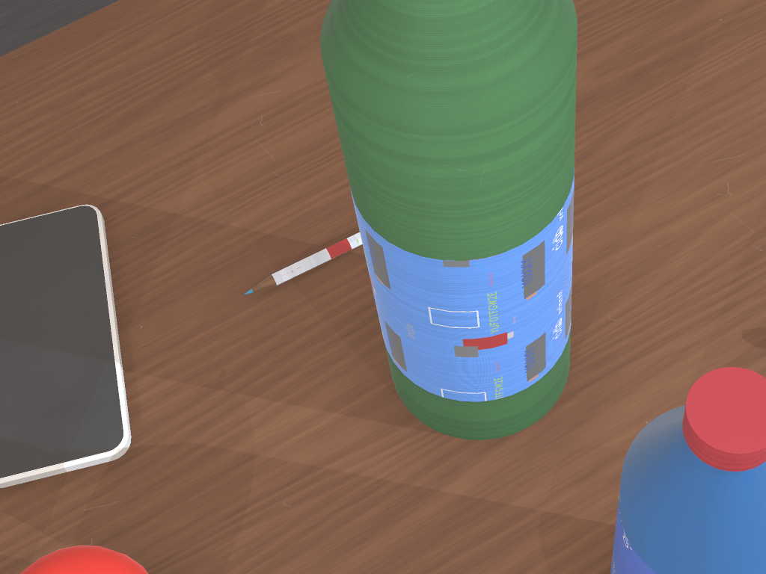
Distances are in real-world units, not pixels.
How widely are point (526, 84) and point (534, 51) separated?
1.1 cm

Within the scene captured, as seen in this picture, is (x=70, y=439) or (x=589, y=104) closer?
(x=70, y=439)

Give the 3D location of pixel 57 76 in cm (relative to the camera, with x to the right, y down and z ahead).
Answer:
(-19.2, -12.5, 77.3)

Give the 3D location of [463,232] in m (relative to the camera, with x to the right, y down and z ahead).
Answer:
(0.029, -0.020, 0.471)

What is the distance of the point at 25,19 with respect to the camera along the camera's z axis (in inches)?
72.69

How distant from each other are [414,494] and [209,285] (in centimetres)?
16.2

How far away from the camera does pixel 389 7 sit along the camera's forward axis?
40.8 centimetres

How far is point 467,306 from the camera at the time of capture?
0.514m

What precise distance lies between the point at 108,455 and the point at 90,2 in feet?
4.415

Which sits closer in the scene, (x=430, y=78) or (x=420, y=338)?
(x=430, y=78)

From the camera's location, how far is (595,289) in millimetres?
654

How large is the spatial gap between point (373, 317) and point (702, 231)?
17.4 cm

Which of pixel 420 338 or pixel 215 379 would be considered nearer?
pixel 420 338

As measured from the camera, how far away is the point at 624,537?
1.535 feet

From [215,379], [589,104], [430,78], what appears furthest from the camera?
[589,104]

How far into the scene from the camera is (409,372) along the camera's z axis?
1.923 ft

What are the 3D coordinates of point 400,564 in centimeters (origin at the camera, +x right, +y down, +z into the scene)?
(0.8, 12.5, 58.9)

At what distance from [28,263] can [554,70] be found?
36.5 cm

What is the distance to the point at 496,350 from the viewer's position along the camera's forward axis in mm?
546

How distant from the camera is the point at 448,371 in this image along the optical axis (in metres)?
0.563

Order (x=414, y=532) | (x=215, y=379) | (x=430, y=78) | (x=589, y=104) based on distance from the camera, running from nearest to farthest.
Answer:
(x=430, y=78), (x=414, y=532), (x=215, y=379), (x=589, y=104)

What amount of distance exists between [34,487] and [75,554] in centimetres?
9.5

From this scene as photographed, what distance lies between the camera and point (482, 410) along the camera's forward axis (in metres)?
0.591
